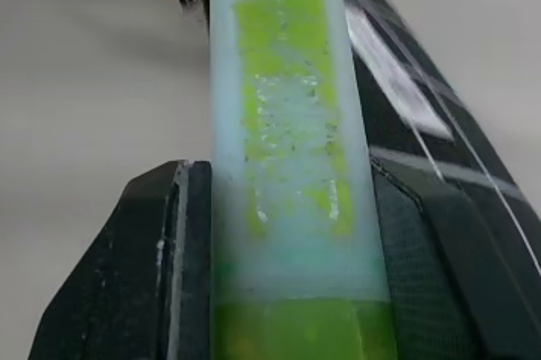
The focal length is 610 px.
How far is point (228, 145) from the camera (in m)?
0.093
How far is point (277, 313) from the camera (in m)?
0.078
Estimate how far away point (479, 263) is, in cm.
6.6
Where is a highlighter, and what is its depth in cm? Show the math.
Pixel: (277, 117)
Opposite edges: (213, 203), (374, 197)
Span in pixels = √((374 - 213)² + (203 - 197)²) = 161 px
True span ≈ 2.4 cm
Depth = focal length · true span / span in pixels = 610 · 2.4 / 161 = 9.1 cm
